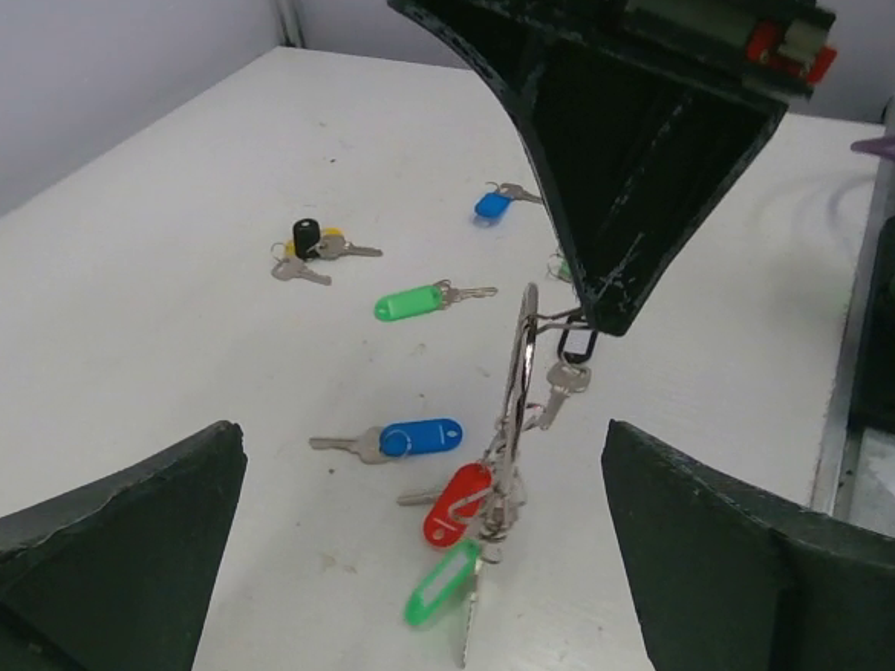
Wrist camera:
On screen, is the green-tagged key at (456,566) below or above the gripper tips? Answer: Below
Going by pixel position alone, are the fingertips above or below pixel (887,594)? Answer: Above
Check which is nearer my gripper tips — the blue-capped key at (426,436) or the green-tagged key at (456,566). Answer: The green-tagged key
